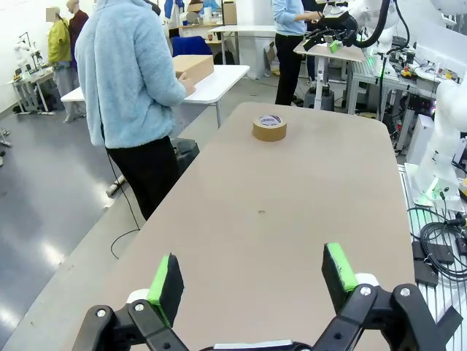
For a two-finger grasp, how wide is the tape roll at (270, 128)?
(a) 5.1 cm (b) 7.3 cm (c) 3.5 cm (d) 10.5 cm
(d)
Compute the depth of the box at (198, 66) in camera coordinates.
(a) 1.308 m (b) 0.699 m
(a)
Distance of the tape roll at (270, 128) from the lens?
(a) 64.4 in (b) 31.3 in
(b)
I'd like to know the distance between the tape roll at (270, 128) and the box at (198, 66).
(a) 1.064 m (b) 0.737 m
(b)
